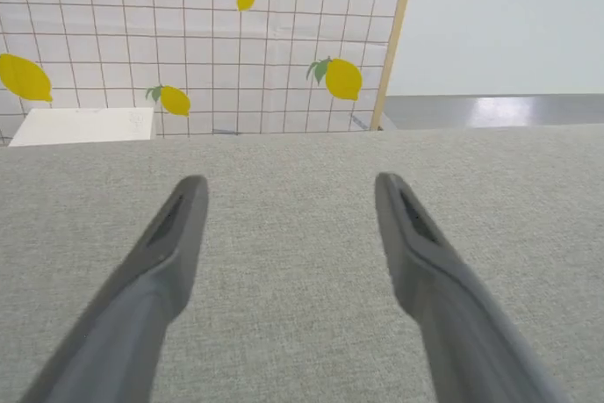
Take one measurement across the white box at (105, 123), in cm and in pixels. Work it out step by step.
Real size ≈ 22.5 cm
Opposite edges: (19, 128), (152, 121)
Size in the image = √((152 - 19)² + (128 - 121)²) = 133 px
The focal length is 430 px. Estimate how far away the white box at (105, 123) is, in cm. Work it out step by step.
Depth = focal length × real size / size in the image = 430 × 22.5 / 133 = 72.7 cm
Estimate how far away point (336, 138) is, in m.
0.348
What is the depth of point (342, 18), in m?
0.791
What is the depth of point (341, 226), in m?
0.247
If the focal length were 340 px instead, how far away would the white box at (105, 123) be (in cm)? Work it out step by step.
Depth = focal length × real size / size in the image = 340 × 22.5 / 133 = 57.5 cm
